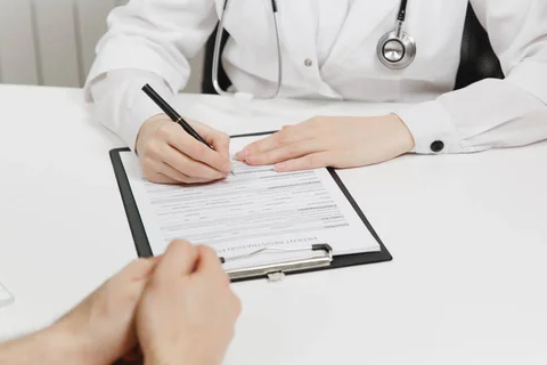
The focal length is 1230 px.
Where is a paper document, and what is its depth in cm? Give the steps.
Location: (251, 212)
Edge pixels: (137, 203), (367, 228)
Apparent size = √((367 − 137)² + (228 − 203)²) = 231 px
Physical size ≈ 21.3 cm
Depth = focal length × physical size / apparent size = 1230 × 21.3 / 231 = 113.4 cm
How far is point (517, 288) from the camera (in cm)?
102.5
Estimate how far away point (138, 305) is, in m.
0.94
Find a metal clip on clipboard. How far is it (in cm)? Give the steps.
Location: (282, 267)
Edge pixels: (226, 272), (332, 254)
Apparent size = √((332 − 226)² + (272 − 254)²) = 108 px
Physical size ≈ 9.1 cm
Depth = focal length × physical size / apparent size = 1230 × 9.1 / 108 = 103.6 cm
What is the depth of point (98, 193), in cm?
117.4
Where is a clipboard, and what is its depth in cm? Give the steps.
Location: (255, 272)
Edge pixels: (123, 205), (390, 260)
Apparent size = √((390 − 123)² + (260 − 205)²) = 273 px
Physical size ≈ 23.4 cm
Depth = focal length × physical size / apparent size = 1230 × 23.4 / 273 = 105.4 cm
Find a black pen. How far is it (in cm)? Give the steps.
Location: (174, 115)
Edge pixels: (144, 86), (234, 172)
Apparent size = √((234 − 144)² + (172 − 86)²) = 124 px
Physical size ≈ 12.5 cm
Depth = focal length × physical size / apparent size = 1230 × 12.5 / 124 = 124.0 cm
